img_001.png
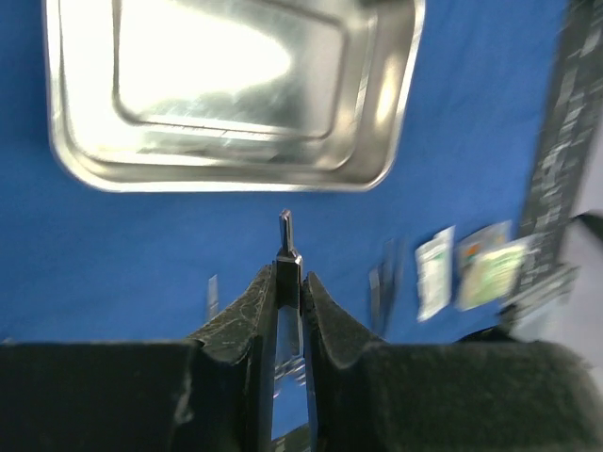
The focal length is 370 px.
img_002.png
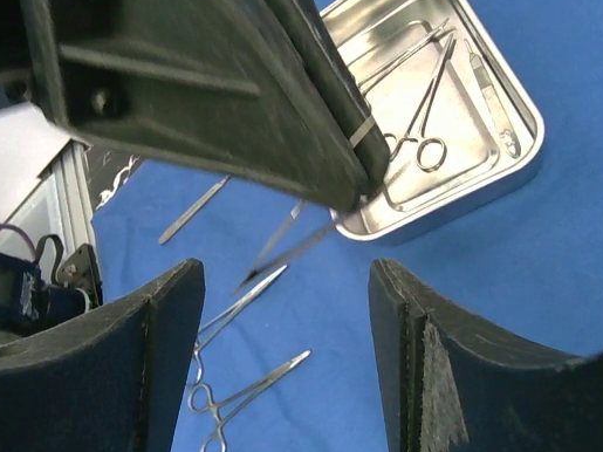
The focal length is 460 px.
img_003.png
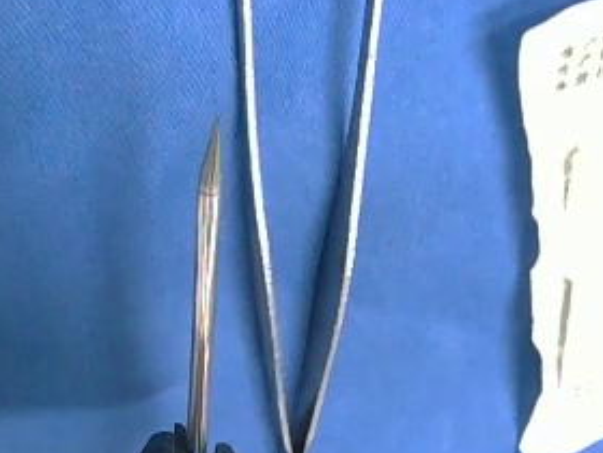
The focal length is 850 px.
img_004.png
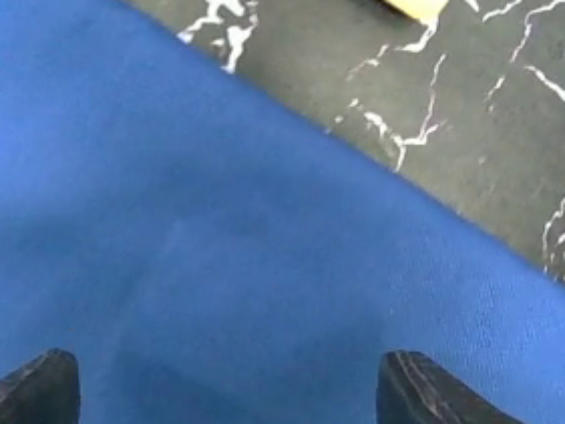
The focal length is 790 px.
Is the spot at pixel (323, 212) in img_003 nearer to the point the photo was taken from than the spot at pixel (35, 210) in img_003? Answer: no
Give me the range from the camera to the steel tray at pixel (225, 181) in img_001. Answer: 235 mm
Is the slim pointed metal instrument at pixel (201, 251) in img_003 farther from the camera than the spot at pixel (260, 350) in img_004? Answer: no
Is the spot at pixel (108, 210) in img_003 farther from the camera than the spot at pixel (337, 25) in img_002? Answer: no
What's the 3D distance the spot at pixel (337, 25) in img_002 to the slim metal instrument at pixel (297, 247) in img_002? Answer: 218 mm
